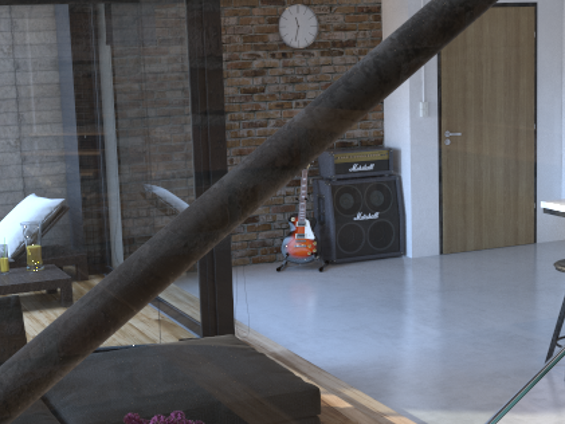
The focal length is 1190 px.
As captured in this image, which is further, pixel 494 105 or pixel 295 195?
pixel 494 105

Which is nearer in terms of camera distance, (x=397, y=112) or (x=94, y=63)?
(x=94, y=63)

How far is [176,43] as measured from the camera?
0.46 metres

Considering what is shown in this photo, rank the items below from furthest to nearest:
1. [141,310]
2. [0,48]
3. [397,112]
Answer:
[397,112] → [141,310] → [0,48]

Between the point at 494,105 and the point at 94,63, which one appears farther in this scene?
the point at 494,105

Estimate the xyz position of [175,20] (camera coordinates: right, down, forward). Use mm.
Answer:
(-41, -73, 457)

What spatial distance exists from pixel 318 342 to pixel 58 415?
112 mm

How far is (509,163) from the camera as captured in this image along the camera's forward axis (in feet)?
1.72

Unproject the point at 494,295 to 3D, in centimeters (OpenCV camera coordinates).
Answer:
(10, 4, 53)

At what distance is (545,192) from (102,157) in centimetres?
20

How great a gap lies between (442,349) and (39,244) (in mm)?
185

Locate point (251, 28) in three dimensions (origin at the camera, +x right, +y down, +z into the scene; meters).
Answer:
(-0.01, -0.07, 0.47)

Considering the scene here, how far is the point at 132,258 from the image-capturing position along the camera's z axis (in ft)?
1.52

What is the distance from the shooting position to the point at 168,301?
1.54 feet

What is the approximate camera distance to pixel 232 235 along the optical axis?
48 centimetres

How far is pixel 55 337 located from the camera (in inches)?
17.9

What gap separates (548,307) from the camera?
54 centimetres

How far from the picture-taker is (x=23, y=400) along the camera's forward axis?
45 cm

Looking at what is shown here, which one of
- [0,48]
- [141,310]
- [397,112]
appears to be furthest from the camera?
[397,112]

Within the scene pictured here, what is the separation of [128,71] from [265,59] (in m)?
0.06

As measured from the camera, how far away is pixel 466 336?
1.73ft

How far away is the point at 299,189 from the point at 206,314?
64mm

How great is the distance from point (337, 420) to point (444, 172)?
116mm
